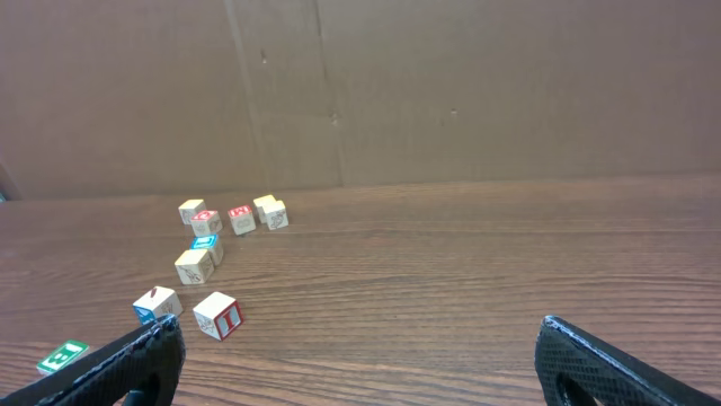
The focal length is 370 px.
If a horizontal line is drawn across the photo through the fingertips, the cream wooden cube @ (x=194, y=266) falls above it.
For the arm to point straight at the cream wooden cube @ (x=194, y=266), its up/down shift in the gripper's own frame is 17.7 centimetres down.
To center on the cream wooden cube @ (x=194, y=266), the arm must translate left.
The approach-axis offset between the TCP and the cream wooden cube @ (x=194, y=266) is 28.5 centimetres.
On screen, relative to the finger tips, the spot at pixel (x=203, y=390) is lower.
